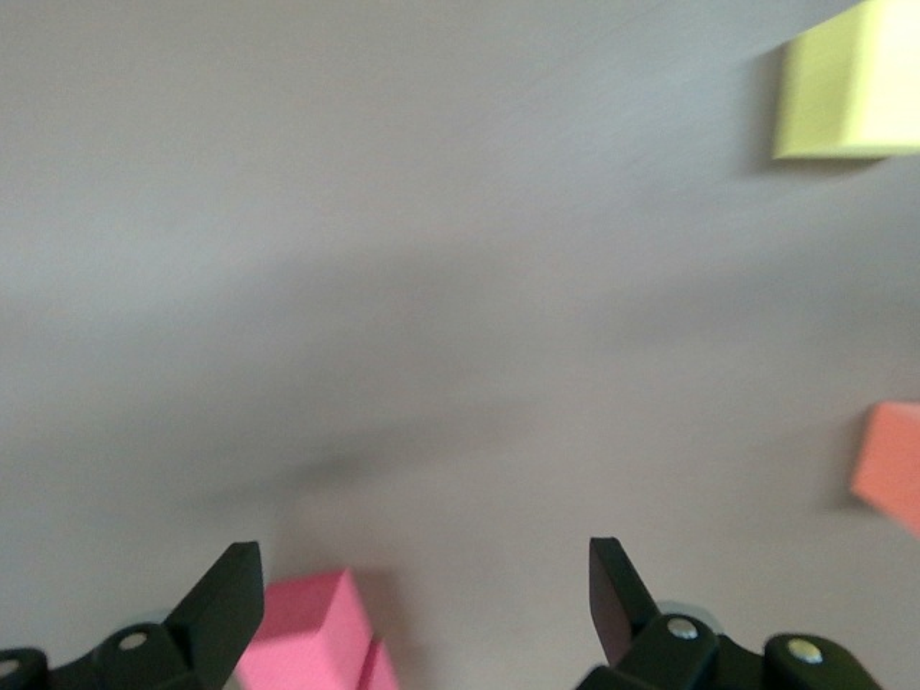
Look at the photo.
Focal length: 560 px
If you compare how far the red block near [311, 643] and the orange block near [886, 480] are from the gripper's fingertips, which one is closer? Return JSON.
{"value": "red block"}
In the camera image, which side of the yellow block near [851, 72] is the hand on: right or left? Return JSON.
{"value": "left"}
